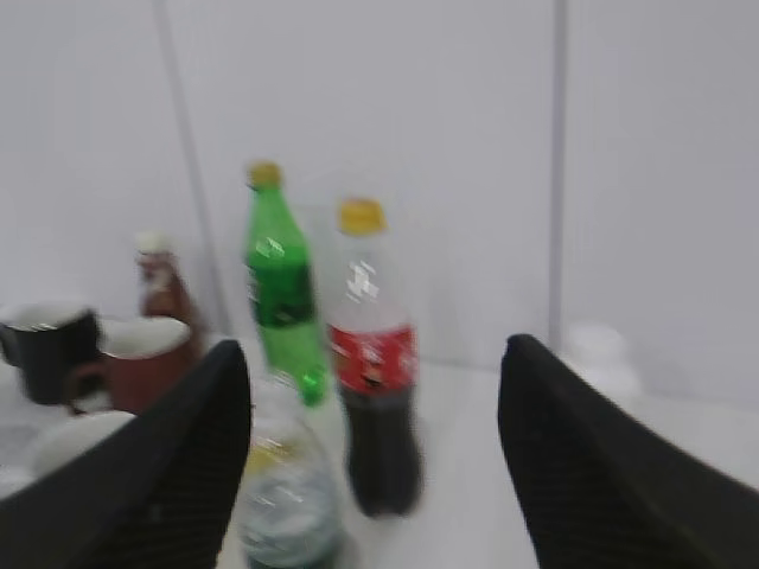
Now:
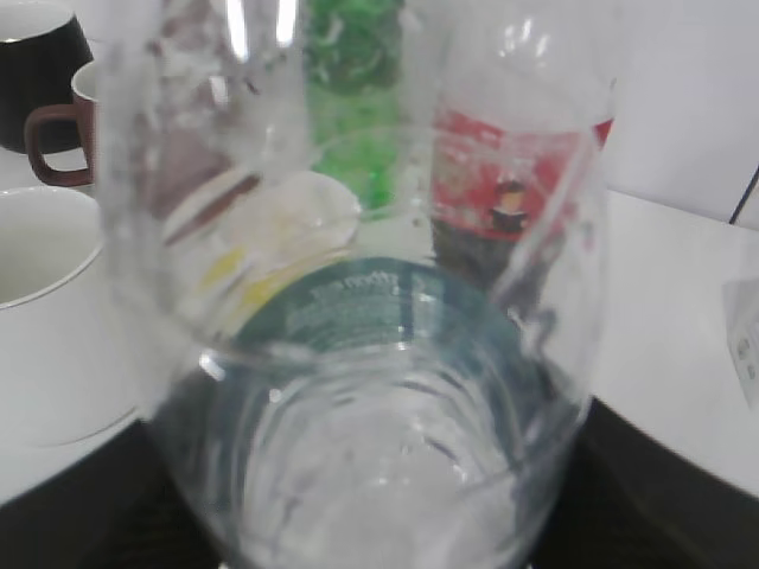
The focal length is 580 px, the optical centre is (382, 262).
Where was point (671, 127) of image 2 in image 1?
[489, 303]
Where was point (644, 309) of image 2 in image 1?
[487, 414]
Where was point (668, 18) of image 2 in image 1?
[465, 243]
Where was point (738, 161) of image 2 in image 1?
[533, 317]
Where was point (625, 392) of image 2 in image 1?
[476, 463]
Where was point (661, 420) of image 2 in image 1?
[498, 474]
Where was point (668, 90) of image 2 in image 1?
[480, 282]
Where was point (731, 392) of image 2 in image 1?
hidden
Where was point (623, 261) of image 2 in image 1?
[473, 388]
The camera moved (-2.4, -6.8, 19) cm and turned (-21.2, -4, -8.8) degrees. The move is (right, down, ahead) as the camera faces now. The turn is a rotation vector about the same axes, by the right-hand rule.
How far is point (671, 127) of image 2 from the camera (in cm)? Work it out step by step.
Match in image 1: (489, 303)
Lens distortion: small
Corrected for the turn = (489, 303) rotated by (21.2, 4, 8.8) degrees = (546, 103)
Parallax in x = 546 − 671 = -125 px
Pixels from centre = 546 − 382 = 164 px
Depth = (focal length × move right − pixels from centre × move ahead) / parallax = (580 × (-2.4) − 164 × 19) / (-125) = (-1392 − 3116) / (-125) = -4508 / (-125) = 36.1 cm
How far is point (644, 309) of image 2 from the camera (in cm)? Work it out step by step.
Match in image 1: (487, 414)
Lens distortion: small
Corrected for the turn = (487, 414) rotated by (21.2, 4, 8.8) degrees = (518, 214)
Parallax in x = 518 − 644 = -126 px
Pixels from centre = 518 − 382 = 136 px
Depth = (focal length × move right − pixels from centre × move ahead) / parallax = (580 × (-2.4) − 136 × 19) / (-126) = (-1392 − 2584) / (-126) = -3976 / (-126) = 31.6 cm
